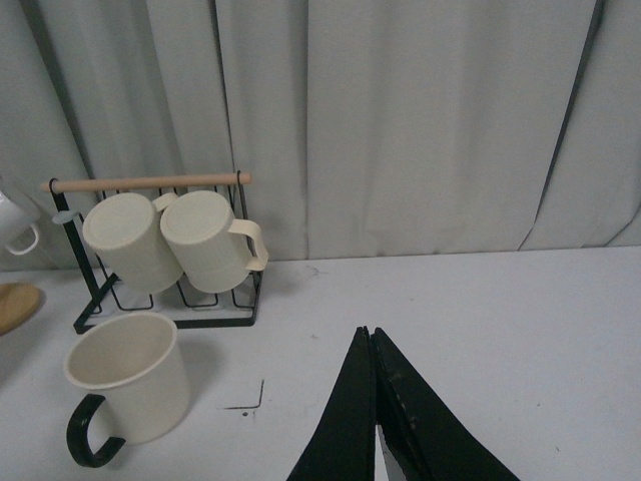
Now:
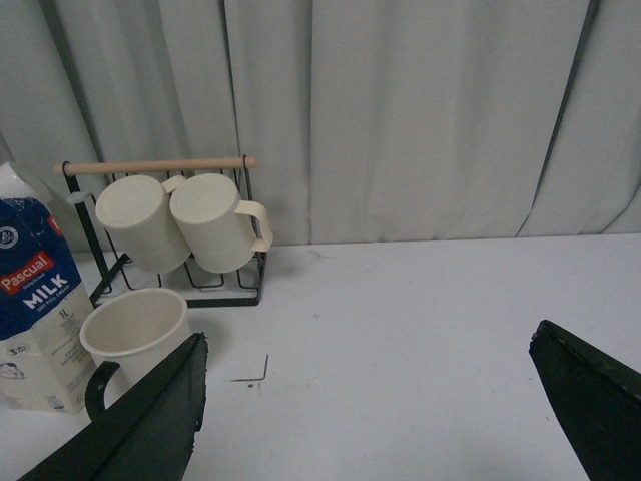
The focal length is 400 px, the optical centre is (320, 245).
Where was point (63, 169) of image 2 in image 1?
[50, 187]
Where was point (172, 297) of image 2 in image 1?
[162, 321]
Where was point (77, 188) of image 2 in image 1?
[65, 206]
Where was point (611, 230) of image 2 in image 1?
[617, 243]
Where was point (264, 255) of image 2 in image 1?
[260, 272]
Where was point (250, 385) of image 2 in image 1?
[245, 413]
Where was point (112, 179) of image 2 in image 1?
[102, 196]
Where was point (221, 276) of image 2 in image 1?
[215, 295]
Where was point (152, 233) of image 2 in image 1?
[142, 254]
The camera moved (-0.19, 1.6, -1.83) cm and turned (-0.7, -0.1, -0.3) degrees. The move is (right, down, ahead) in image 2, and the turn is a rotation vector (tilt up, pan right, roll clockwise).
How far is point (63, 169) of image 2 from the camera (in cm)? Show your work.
Same point in image 1: (50, 187)
Lens distortion: small
Without the rotation = (50, 187) rotated by (0.7, 0.1, 0.3) degrees = (51, 181)
Disparity in x = 51 - 63 = -12 px
Pixels from centre = 51 - 320 = -269 px
Depth = (focal length · move right - pixels from centre · move ahead) / disparity = (400 · (-0.19) - (-269) · (-1.83)) / (-12) = (-76 - 492.27) / (-12) = -568.27 / (-12) = 47.4 cm
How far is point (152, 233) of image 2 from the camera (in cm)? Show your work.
Same point in image 1: (142, 254)
Lens distortion: small
Without the rotation = (142, 254) rotated by (0.7, 0.1, 0.3) degrees = (143, 248)
Disparity in y = 248 - 233 = 15 px
Pixels from centre = 248 - 245 = 3 px
Depth = (focal length · move down - pixels from centre · move ahead) / disparity = (400 · 1.6 - 3 · (-1.83)) / 15 = (640 - (-5.49)) / 15 = 645.49 / 15 = 43.0 cm
